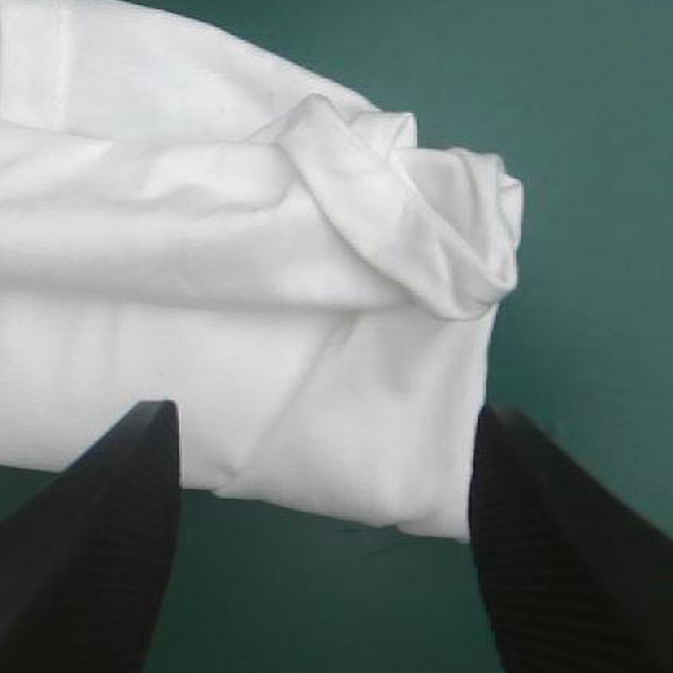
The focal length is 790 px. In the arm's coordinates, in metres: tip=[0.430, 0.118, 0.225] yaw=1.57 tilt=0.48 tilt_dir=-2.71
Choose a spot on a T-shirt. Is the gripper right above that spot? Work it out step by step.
T-shirt: at (334, 266)
Going straight down, the gripper lands at: (398, 389)
Error right in the picture ≈ -0.016 m
Error up in the picture ≈ 0.035 m
Picture right, in the arm's axes = (cos(yaw), sin(yaw)) = (cos(1.57), sin(1.57)) = (0.001, 1.000)
Picture up, in the arm's axes = (-sin(yaw), cos(yaw)) = (-1.000, 0.001)
Move = error right × picture right + error up × picture up = -0.016 × (0.001, 1.000) + 0.035 × (-1.000, 0.001) = (-0.035, -0.016) m
Target = tip + move = (0.430, 0.118) + (-0.035, -0.016) = (0.395, 0.102) m
Length of the move = √((-0.035)² + (-0.016)²) = 0.038 m
Lined up (within 0.02 m)? 0.038 ≥ 0.02, so no
